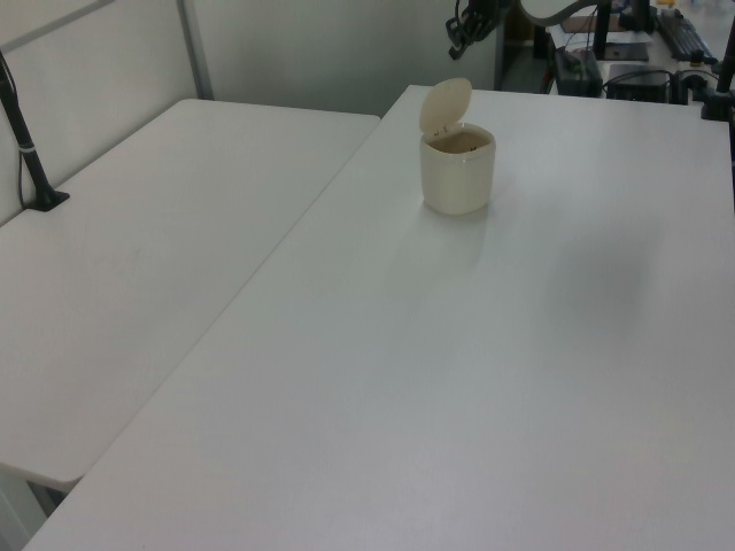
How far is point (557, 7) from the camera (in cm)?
99.7
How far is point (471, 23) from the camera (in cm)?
121.2
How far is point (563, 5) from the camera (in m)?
0.992
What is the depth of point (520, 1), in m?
1.023
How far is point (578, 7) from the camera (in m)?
0.990
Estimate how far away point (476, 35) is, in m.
1.258
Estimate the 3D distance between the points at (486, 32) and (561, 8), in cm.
29.0
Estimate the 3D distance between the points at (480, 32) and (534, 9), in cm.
24.4
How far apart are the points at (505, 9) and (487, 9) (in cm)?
3.2
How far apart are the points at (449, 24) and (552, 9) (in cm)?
24.9
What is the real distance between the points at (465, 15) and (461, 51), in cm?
9.0
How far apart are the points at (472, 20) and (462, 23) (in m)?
0.018
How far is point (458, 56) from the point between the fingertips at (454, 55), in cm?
1.4
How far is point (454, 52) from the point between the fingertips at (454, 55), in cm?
2.4
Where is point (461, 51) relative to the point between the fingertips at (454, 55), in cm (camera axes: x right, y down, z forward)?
0.9, 0.0, -2.8
